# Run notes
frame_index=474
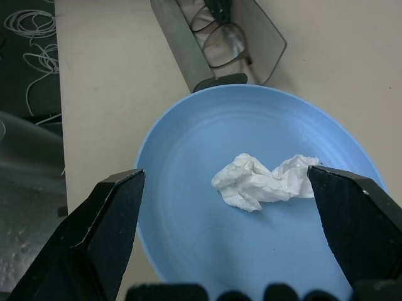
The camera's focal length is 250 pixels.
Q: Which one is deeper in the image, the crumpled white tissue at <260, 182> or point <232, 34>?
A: point <232, 34>
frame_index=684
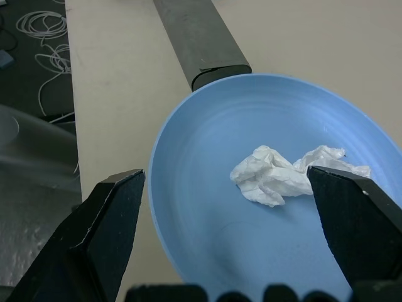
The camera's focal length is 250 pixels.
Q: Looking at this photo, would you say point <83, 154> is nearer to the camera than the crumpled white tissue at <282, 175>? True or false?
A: false
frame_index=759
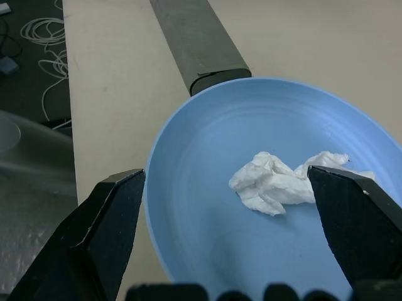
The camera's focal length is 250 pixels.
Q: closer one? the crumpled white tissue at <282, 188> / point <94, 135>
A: crumpled white tissue at <282, 188>
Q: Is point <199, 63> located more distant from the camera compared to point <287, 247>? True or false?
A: true
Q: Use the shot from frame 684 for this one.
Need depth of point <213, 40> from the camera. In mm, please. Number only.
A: 231
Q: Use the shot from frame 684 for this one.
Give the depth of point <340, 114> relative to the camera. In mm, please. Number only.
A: 202
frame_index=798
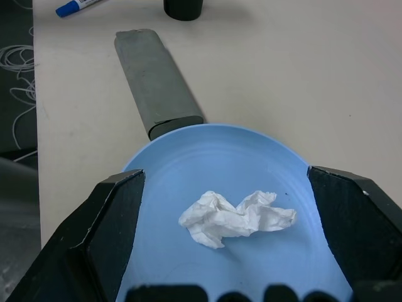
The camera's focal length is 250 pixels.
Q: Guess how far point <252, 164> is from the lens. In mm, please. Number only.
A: 230
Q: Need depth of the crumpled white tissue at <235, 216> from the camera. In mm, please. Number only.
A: 182
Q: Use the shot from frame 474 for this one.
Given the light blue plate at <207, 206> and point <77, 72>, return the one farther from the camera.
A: point <77, 72>
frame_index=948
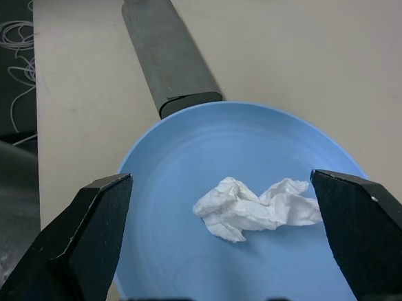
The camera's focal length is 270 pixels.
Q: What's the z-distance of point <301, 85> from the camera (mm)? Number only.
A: 279
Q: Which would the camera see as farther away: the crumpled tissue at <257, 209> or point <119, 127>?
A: point <119, 127>
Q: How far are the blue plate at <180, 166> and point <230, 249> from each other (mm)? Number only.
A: 67
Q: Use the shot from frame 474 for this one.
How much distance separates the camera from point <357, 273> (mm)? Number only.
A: 72
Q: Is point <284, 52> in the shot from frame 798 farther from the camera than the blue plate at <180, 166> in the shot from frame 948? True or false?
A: true
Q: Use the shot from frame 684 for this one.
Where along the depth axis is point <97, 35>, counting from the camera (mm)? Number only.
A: 252
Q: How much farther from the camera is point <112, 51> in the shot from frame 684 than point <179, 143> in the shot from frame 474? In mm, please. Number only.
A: 48
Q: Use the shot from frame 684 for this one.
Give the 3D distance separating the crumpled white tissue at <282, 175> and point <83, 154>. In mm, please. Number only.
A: 145
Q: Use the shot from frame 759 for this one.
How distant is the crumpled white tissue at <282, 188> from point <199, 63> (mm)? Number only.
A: 130
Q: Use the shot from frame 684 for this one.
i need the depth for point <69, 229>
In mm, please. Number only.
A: 62
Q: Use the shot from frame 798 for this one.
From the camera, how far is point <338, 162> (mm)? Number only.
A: 259
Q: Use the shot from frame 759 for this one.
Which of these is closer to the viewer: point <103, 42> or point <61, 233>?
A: point <61, 233>
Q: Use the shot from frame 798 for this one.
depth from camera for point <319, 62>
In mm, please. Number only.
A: 351
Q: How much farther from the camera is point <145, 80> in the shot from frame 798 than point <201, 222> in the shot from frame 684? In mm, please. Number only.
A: 105
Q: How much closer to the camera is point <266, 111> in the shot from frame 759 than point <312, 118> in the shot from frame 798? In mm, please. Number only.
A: 79
